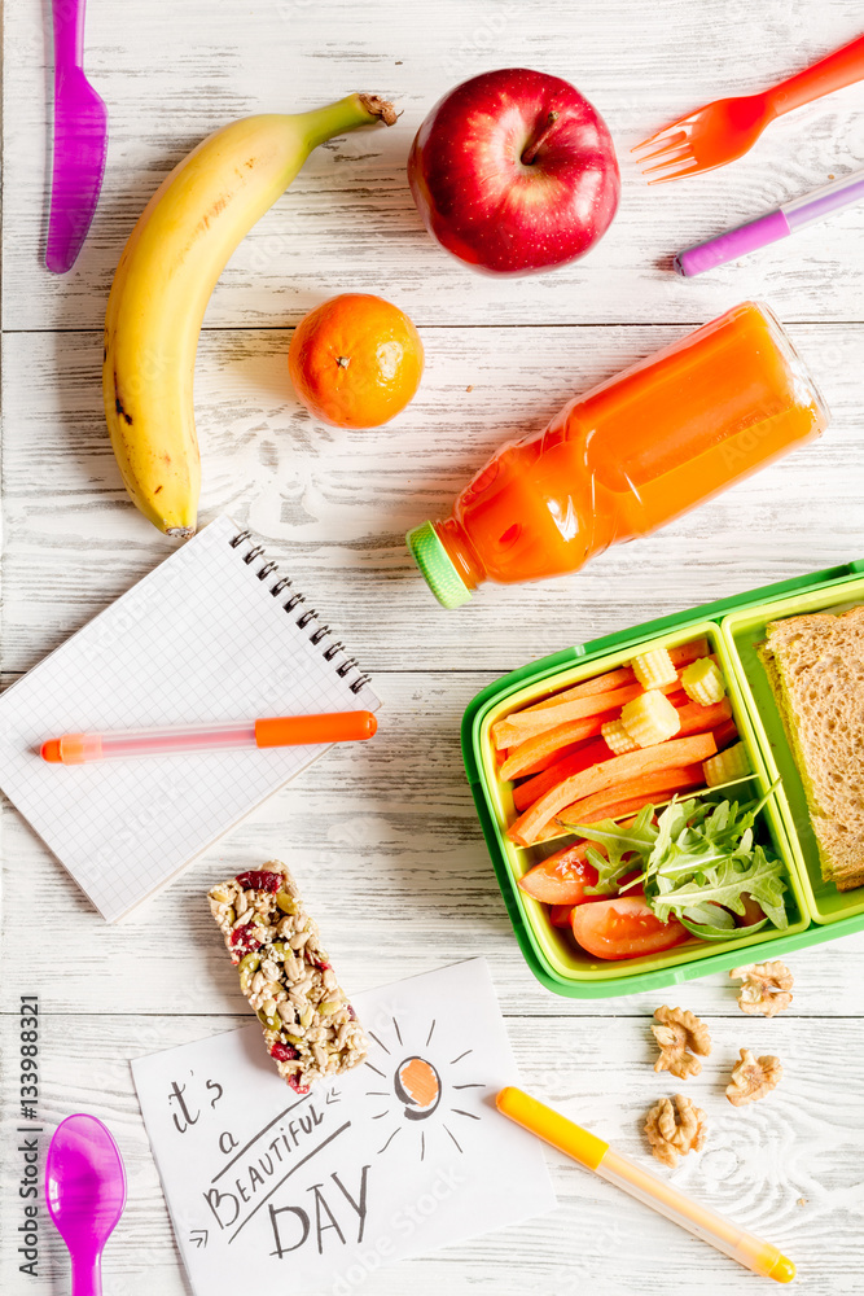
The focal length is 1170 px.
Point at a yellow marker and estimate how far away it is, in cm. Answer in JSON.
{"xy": [644, 1185], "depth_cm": 48.9}
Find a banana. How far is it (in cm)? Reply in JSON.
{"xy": [184, 293], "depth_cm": 46.7}
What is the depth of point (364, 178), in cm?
48.6
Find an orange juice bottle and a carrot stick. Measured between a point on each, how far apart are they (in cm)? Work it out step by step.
Orange juice bottle: pixel (628, 458), depth ≈ 45.4 cm
Carrot stick: pixel (608, 780), depth ≈ 45.6 cm
Difference across the image ≈ 12.6 cm
Depth difference = 45.6 − 45.4 = 0.2 cm
Straight-line distance = √(difference across the image² + depth difference²) = √(12.6² + 0.2²) = 12.6 cm
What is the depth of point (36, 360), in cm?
49.7
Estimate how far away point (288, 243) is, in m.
0.489
